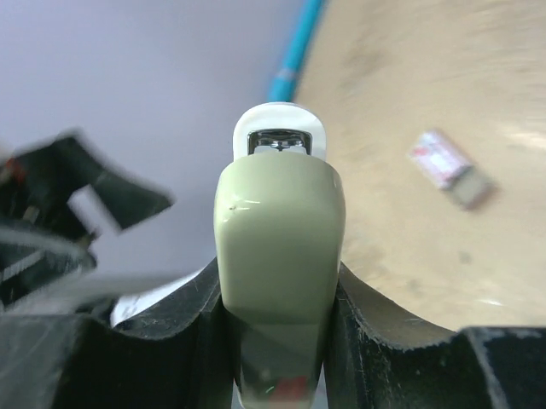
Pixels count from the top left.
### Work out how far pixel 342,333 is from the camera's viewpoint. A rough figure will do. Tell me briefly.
From the viewpoint of this photo, pixel 342,333 is 4 in away.

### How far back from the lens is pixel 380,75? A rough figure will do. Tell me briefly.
Pixel 380,75 sits 21 in from the camera.

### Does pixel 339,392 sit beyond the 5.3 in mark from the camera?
no

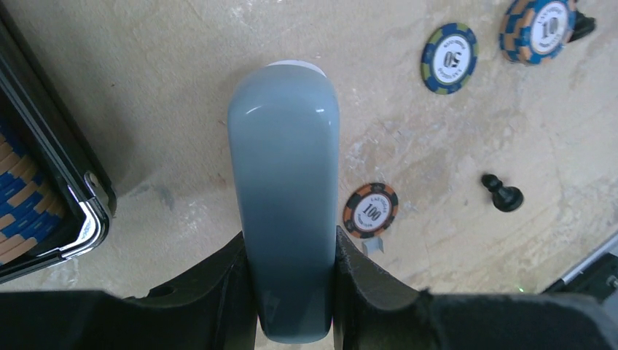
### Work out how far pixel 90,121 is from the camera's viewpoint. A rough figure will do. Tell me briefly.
From the viewpoint of this photo, pixel 90,121 is 5 in away.

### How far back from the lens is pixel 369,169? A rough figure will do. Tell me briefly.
Pixel 369,169 sits 8 in from the camera.

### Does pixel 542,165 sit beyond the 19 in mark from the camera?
no

